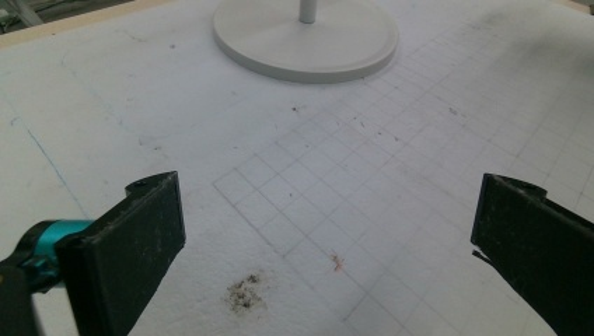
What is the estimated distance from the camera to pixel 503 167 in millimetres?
239

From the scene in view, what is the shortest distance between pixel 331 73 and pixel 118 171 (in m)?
0.195

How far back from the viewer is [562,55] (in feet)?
1.194

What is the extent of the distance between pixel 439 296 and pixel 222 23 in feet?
1.054

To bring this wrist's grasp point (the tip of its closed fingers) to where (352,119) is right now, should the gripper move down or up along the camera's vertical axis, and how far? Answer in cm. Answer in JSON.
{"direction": "up", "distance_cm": 4.8}

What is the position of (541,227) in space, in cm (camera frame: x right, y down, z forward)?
(4.9, 1.2, 6.1)

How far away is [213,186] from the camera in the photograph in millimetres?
207

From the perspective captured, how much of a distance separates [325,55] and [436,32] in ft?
0.560

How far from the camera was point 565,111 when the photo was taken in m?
0.293

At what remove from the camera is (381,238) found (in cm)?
19.2

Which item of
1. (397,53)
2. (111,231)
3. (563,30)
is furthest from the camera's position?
(563,30)

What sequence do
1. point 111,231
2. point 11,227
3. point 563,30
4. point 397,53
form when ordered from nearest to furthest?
1. point 111,231
2. point 11,227
3. point 397,53
4. point 563,30

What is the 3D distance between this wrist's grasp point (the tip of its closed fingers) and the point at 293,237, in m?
0.084

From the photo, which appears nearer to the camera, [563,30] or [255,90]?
[255,90]

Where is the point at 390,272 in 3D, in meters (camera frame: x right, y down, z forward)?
(0.055, 0.062, 0.179)

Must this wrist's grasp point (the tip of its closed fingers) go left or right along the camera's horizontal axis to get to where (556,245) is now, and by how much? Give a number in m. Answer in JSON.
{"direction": "right", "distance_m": 0.040}

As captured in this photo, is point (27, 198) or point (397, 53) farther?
point (397, 53)

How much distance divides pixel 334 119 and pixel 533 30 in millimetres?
348

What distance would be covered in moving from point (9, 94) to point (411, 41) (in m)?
0.397

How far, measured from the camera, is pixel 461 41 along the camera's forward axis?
0.366m

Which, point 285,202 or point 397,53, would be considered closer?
point 285,202

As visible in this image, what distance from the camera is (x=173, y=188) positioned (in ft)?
0.286

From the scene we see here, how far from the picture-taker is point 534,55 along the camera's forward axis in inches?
14.12

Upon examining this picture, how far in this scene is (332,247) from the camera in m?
0.186

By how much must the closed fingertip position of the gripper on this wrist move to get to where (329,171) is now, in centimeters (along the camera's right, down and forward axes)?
(1.4, -0.5, 11.0)

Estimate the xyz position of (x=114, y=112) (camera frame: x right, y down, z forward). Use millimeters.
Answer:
(-148, -44, 245)
